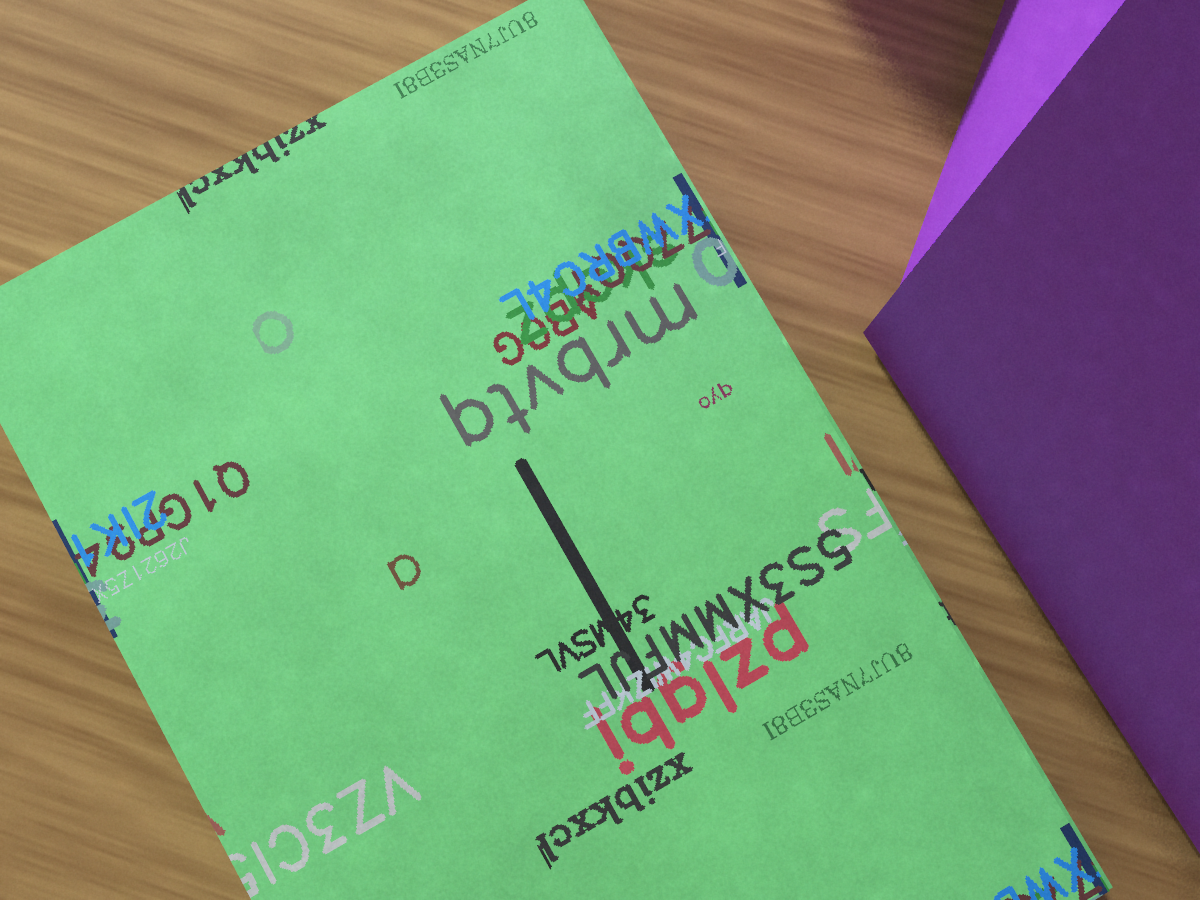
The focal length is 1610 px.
[request] how far away is the surface at column 939, row 279 from the surface at column 318, row 588
[reply] 0.125 meters
[request] how far the surface at column 768, row 509 from the surface at column 579, row 346
[reply] 0.046 meters
[request] Does the surface at column 939, row 279 fall at a range of less than 0.1 meters from the camera? (Y/N)
[reply] N
[request] So how far is the surface at column 909, row 251 from the surface at column 1050, row 498?
[reply] 0.072 meters
[request] Would the surface at column 1050, row 498 be more than 0.5 meters from the camera in this shot? (Y/N)
[reply] N
[request] Depth to the surface at column 579, row 346, please.
[reply] 0.302 meters
[request] What distance is the surface at column 768, row 509 from the camera at?
[reply] 0.297 meters
[request] Please tell me the depth of the surface at column 746, row 368 as seen from the camera.
[reply] 0.301 meters
